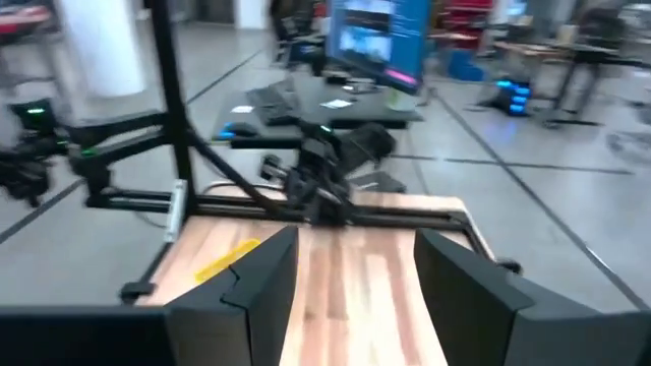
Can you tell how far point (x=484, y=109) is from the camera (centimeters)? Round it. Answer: 519cm, roughly.
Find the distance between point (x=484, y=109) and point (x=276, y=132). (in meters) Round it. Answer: 4.90m or so.
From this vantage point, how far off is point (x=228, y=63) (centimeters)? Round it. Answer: Roughly 535cm from the viewpoint.
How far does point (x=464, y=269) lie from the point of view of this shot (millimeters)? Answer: It's roughly 73mm from the lens.
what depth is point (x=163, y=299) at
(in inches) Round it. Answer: I'd say 25in.
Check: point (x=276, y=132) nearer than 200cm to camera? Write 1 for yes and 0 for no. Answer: 1
